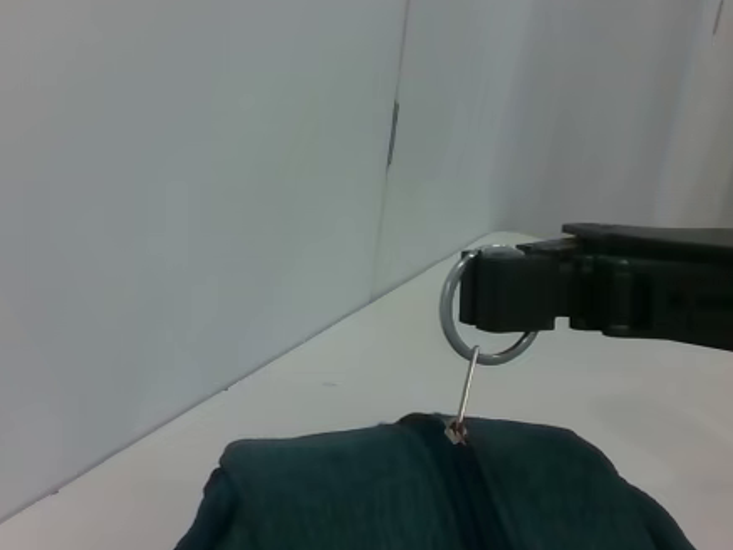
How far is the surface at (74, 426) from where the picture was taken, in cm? It's about 49.1 cm away.
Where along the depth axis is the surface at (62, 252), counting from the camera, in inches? Roughly 17.5 in.
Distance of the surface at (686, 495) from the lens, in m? That's 0.571 m.
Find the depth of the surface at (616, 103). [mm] About 1036 mm from the camera.
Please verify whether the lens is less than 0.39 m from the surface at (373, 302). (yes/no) No.
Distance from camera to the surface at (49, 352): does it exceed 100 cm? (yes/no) No.
